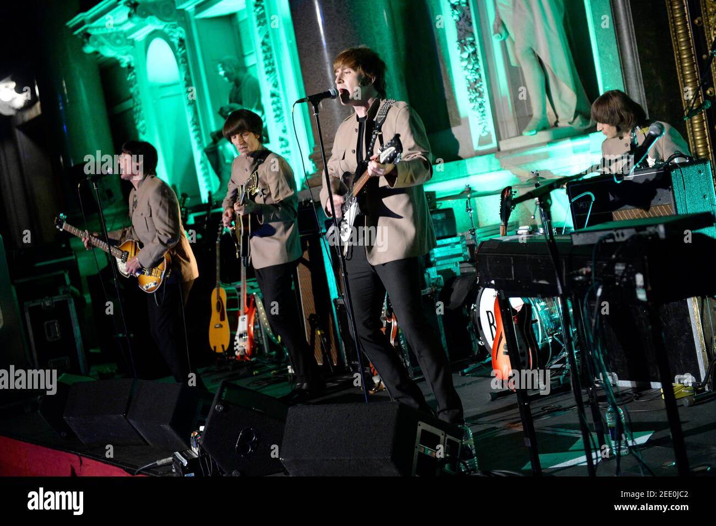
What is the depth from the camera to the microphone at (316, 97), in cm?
349.0
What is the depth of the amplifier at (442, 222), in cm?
607.4
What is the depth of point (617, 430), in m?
3.354
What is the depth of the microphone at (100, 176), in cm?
498.4
